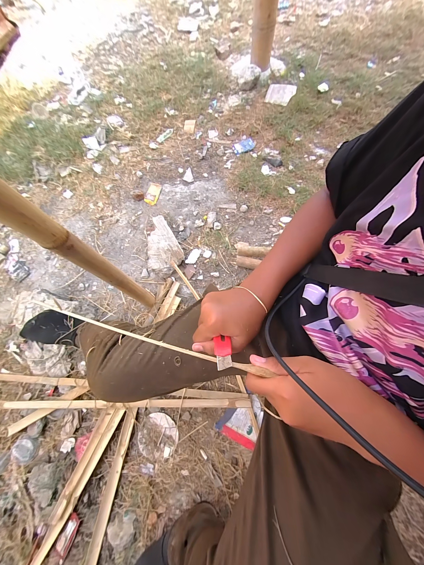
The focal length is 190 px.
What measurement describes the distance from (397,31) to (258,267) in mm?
1874

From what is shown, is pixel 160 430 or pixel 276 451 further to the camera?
pixel 160 430

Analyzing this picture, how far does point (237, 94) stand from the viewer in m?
1.05

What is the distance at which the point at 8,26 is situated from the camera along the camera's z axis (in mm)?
1167

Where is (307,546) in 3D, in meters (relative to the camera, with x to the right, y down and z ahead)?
(0.096, 0.265, 0.193)

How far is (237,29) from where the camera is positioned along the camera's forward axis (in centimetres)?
122.2

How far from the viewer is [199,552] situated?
0.32 meters

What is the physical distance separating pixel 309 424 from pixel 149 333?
0.25 meters

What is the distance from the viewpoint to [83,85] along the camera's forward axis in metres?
1.11

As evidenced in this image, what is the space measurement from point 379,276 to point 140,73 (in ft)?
5.46

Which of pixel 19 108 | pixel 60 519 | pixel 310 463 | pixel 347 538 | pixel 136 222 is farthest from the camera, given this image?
pixel 19 108

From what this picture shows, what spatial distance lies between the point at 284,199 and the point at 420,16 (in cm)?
147.4

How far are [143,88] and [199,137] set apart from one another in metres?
0.49

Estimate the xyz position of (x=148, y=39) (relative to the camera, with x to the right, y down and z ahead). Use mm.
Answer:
(-405, -1543, 1225)

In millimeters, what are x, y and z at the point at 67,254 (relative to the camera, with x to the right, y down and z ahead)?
(-248, -48, 331)

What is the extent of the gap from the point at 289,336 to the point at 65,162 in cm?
125.1

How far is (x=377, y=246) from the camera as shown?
0.19 metres

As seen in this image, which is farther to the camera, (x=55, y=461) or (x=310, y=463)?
(x=55, y=461)

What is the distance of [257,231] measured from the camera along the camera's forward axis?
0.83 metres

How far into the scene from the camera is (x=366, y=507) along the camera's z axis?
0.21 metres

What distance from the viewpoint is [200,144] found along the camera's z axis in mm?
1004

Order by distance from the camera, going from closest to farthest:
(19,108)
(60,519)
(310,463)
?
1. (310,463)
2. (60,519)
3. (19,108)

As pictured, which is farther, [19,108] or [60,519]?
[19,108]
